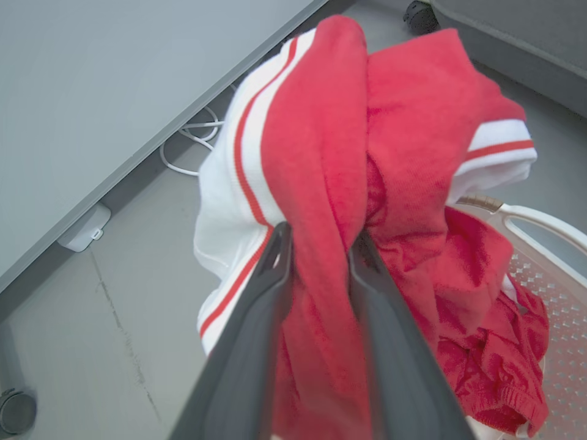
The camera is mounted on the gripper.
How far is the small black caster at x=13, y=412 from where the picture was taken? Answer: about 467 mm
Estimate the distance from the camera to the clothing at x=414, y=122. Answer: about 80 mm
Work out how far the spot at pixel x=586, y=199 is from the camera's viewpoint. Answer: about 348 mm
